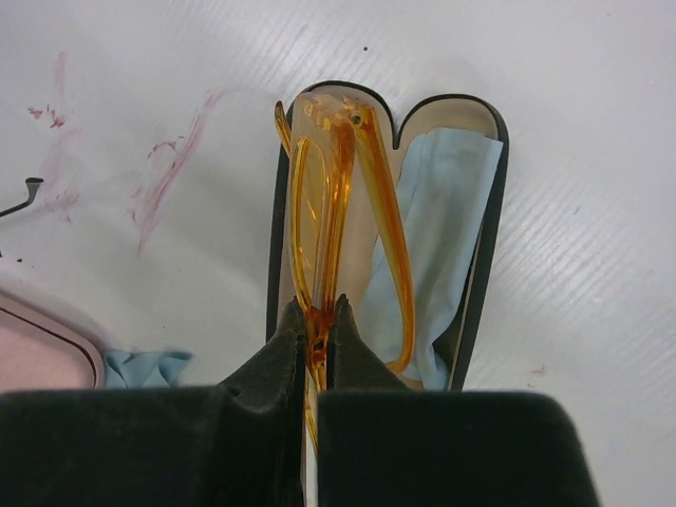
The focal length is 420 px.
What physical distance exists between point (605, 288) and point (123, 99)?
289 mm

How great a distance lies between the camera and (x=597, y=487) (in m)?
0.24

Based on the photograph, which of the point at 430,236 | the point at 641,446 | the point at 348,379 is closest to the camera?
the point at 348,379

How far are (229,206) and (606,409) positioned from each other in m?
0.24

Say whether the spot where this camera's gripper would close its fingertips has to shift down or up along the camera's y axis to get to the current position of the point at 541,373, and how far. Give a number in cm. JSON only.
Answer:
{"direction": "down", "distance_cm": 4.6}

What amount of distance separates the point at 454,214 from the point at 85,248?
0.23 metres

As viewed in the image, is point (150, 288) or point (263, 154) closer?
point (263, 154)

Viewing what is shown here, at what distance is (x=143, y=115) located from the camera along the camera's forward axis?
0.789 feet

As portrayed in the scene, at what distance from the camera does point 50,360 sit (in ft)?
0.83

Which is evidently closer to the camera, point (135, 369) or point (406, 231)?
point (406, 231)

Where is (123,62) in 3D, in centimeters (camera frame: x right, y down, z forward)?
(-12.5, -11.1, 23.6)

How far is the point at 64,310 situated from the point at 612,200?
1.113 ft

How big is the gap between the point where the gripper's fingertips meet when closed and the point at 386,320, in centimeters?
7.8

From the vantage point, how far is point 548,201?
212 millimetres

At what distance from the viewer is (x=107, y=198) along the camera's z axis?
256 millimetres

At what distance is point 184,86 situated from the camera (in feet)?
0.76

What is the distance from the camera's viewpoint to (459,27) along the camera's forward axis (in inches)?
7.94

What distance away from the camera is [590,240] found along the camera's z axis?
0.695ft

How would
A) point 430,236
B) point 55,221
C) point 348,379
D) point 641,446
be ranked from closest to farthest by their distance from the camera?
point 348,379
point 430,236
point 641,446
point 55,221

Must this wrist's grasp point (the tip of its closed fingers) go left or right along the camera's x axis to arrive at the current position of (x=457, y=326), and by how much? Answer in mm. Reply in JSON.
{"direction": "right", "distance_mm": 59}

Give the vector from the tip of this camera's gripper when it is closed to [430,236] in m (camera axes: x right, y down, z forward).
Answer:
(0.050, -0.029, 0.055)

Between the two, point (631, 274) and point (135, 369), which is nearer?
point (631, 274)

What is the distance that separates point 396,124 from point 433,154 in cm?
2.7

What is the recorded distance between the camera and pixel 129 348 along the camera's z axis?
277mm

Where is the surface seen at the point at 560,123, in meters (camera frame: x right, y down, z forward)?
(0.108, -0.066, 0.203)

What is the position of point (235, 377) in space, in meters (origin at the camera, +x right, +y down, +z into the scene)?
(-0.021, 0.024, 0.083)

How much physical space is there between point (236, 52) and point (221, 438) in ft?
0.76
